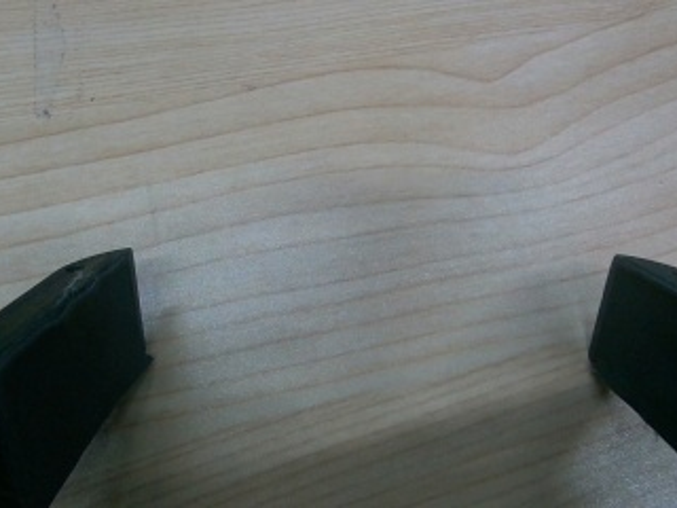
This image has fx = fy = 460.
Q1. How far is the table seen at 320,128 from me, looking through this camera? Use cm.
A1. About 11.8 cm from the camera.

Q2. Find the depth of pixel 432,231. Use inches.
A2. Roughly 4.2 in.

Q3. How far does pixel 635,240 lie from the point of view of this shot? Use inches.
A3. I'd estimate 4.3 in.

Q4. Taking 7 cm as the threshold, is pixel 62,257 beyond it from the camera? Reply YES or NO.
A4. YES

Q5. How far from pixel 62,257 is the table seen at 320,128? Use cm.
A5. I get 6.9 cm.

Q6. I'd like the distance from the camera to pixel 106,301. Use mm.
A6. The depth is 72 mm.

